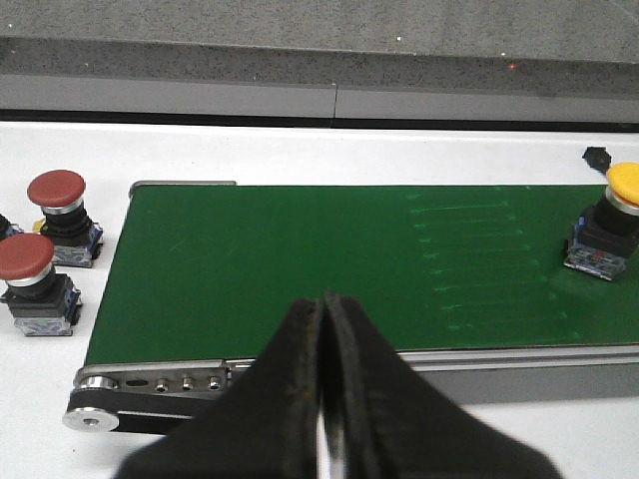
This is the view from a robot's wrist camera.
Question: Say whether the belt seen at (301, 270) sits closer to the lens than the white table seen at (301, 150) does.
Answer: Yes.

Question: From this vantage point, how far off is the spot at (205, 39) (metres)? Reply in plain English.
Answer: The depth is 0.496 m.

Question: Please tell me the depth of the spot at (222, 304) as seen from the camera. [metres] Reply in plain English.
Answer: 0.307 m from the camera.

Question: Guess how far the spot at (245, 287) is from the lens. [metres] Reply in plain English.
Answer: Around 0.317 m.

